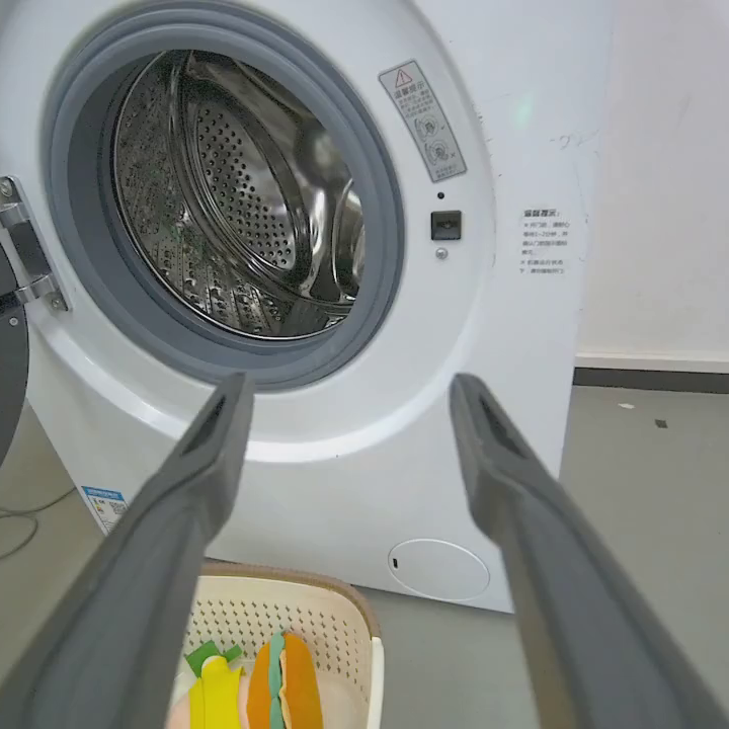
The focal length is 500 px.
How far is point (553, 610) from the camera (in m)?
0.064
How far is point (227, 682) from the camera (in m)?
0.494
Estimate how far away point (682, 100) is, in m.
0.683
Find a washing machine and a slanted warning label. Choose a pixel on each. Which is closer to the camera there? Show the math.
Washing machine: at (175, 193), depth: about 78.3 cm
Slanted warning label: at (405, 82), depth: about 32.8 cm
Comparison: 32.8 < 78.3
Closer to the camera: slanted warning label
